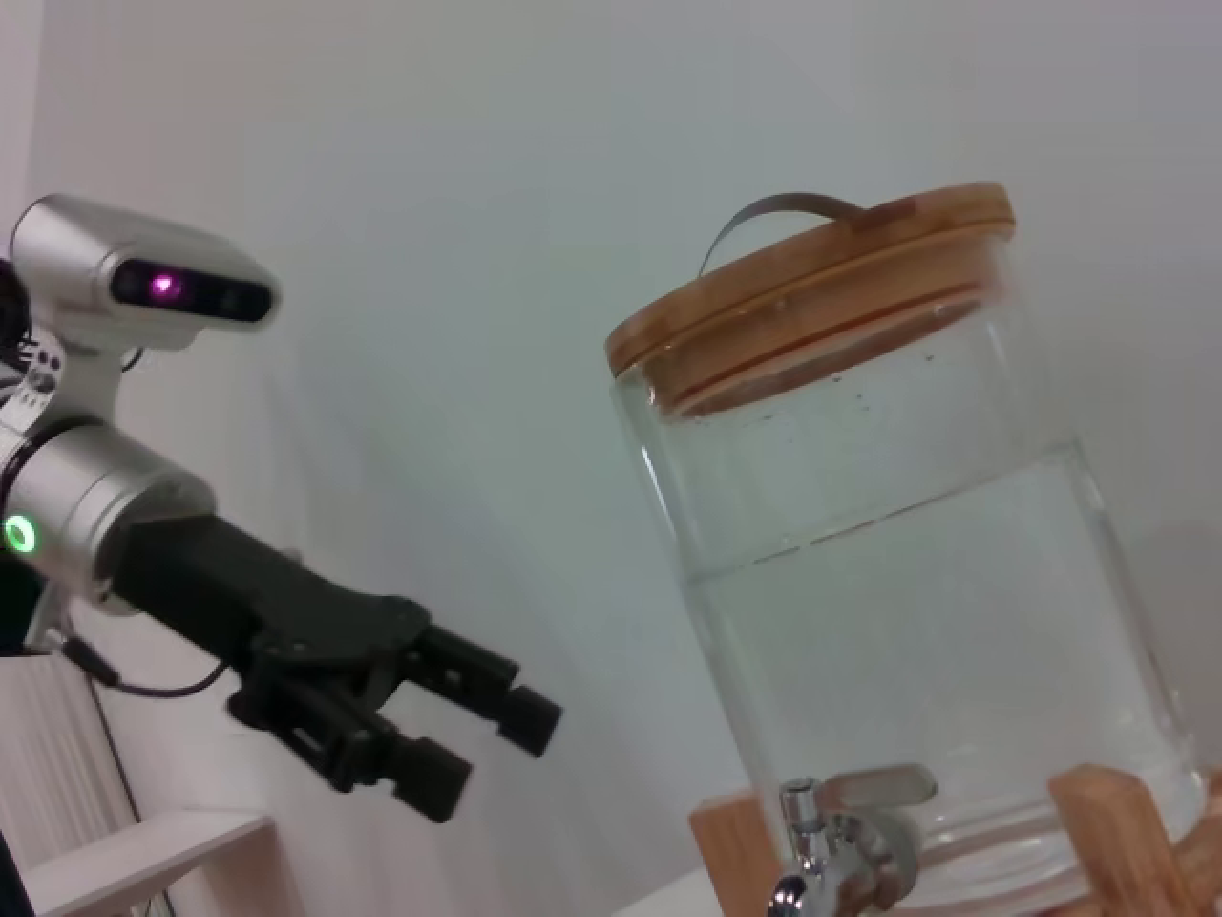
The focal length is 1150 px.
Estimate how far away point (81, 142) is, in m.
1.216
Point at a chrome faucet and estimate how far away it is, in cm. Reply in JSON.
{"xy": [854, 849], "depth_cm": 36.0}
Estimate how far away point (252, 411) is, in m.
1.097
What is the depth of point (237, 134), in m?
1.002
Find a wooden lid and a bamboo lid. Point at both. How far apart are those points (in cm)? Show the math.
Wooden lid: at (961, 211), depth ≈ 35.2 cm
Bamboo lid: at (875, 277), depth ≈ 34.6 cm
Gap in the image plane ≈ 3.4 cm
Depth gap = 35.2 − 34.6 = 0.6 cm
Total distance = √(gap in the image plane² + depth gap²) = √(3.4² + 0.6²) = 3.5 cm
